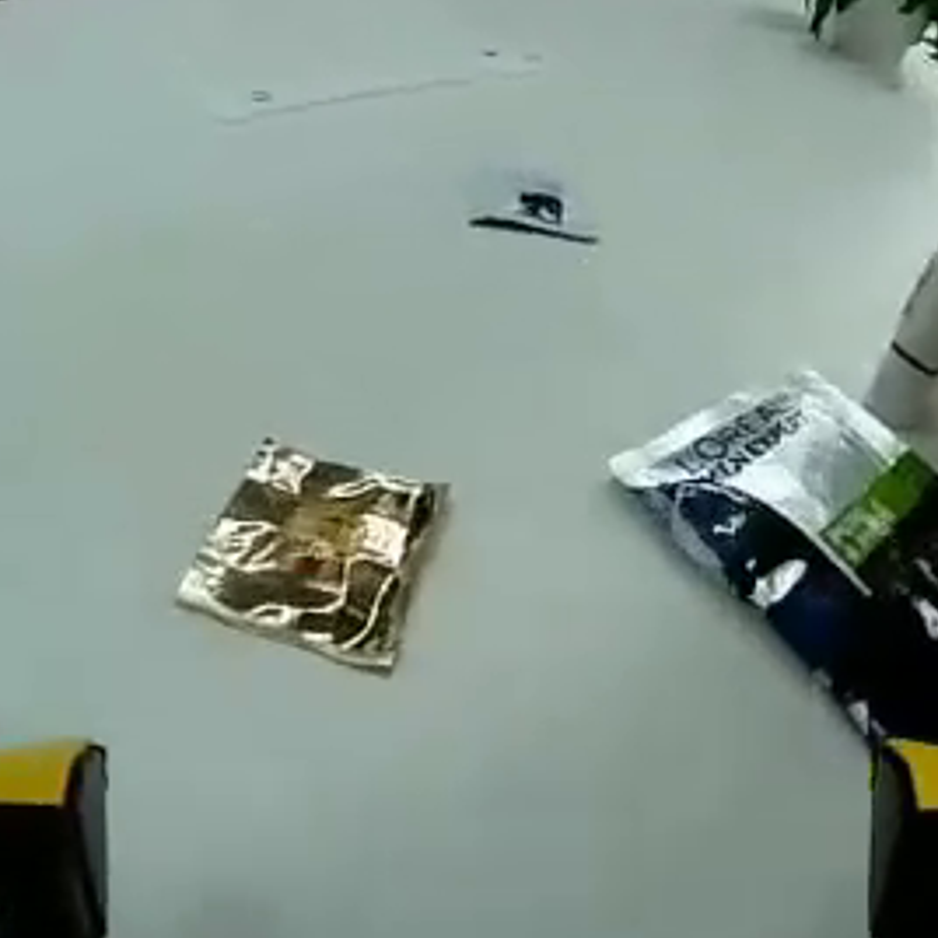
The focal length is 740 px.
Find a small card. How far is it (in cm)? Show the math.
Pixel: (519, 201)
Opposite edges: (472, 194), (590, 213)
Span in pixels = sqrt((590 - 472)^2 + (213 - 194)^2) = 120 px
Physical span: about 6.1 cm
Depth = focal length * physical span / span in pixels = 740 * 6.1 / 120 = 37.6 cm
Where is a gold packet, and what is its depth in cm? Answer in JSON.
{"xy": [309, 551], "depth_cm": 20.9}
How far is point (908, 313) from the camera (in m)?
0.26
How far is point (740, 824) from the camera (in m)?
0.16
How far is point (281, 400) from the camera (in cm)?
24.9
